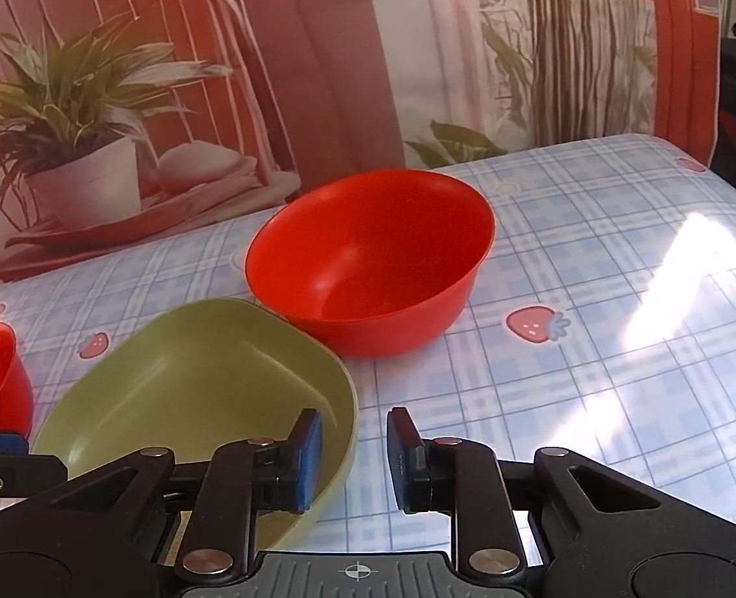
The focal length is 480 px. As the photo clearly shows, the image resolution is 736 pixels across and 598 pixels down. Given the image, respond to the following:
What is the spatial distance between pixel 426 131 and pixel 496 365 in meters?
0.323

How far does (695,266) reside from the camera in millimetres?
230

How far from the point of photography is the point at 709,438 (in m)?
0.161

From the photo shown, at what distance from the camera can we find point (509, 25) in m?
0.390

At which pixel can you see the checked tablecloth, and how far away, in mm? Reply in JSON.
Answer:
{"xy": [668, 371], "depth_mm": 189}

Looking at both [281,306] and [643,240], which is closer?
[281,306]

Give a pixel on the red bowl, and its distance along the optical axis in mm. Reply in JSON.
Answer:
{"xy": [375, 254], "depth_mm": 273}

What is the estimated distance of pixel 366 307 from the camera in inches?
10.25

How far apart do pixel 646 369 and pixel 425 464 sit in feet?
0.495

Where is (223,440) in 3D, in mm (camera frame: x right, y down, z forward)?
(-67, 65, 212)

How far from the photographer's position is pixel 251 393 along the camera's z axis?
0.726 feet

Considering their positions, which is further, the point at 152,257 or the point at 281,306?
the point at 152,257

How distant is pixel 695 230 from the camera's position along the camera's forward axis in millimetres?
251

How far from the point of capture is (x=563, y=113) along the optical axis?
45.7 centimetres

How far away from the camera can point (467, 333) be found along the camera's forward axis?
23.5cm

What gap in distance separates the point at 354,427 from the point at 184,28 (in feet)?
1.266

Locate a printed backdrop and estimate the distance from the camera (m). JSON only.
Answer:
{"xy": [114, 45], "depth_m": 0.364}

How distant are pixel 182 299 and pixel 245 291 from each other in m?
0.047

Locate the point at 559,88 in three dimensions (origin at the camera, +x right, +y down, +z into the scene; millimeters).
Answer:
(197, -214, 439)

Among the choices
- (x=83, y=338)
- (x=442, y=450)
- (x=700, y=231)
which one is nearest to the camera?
(x=442, y=450)
